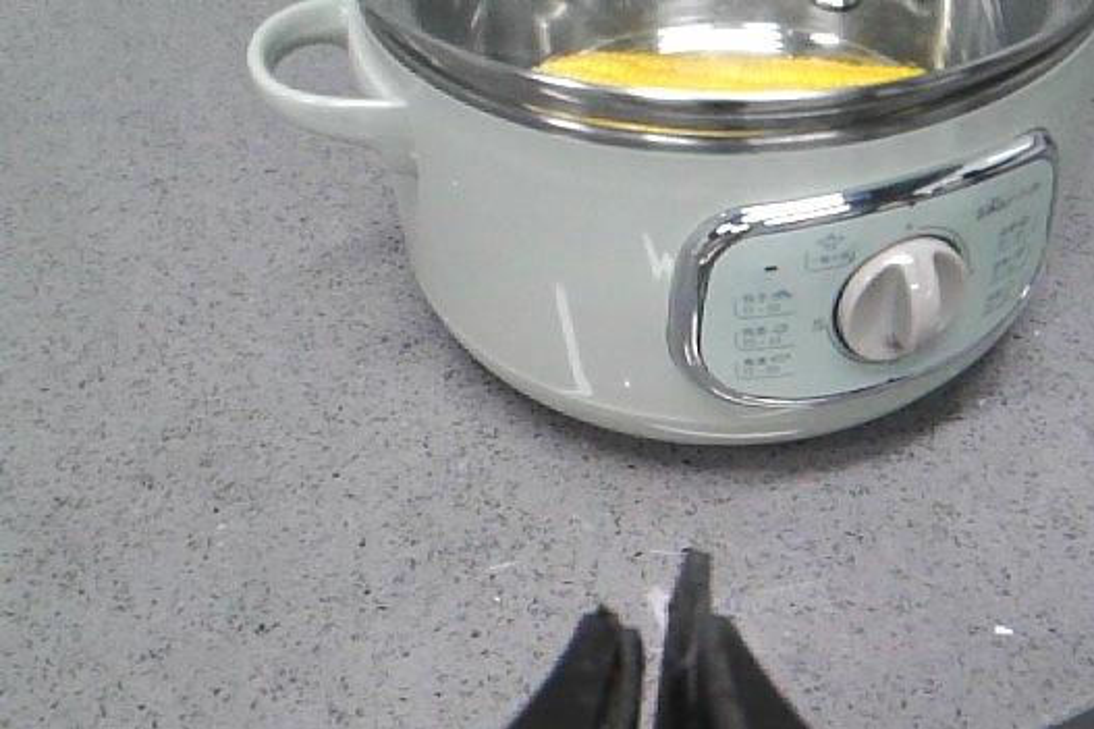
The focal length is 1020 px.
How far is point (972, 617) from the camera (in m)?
0.315
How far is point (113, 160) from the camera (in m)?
0.483
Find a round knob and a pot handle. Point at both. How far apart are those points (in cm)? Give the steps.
Round knob: pixel (901, 300), depth ≈ 27.8 cm
Pot handle: pixel (370, 123), depth ≈ 29.3 cm
Offset across the image ≈ 15.8 cm
Depth offset = 29.3 - 27.8 = 1.5 cm
Total distance = √(offset across the image² + depth offset²) = √(15.8² + 1.5²) = 15.9 cm
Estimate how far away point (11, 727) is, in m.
0.302
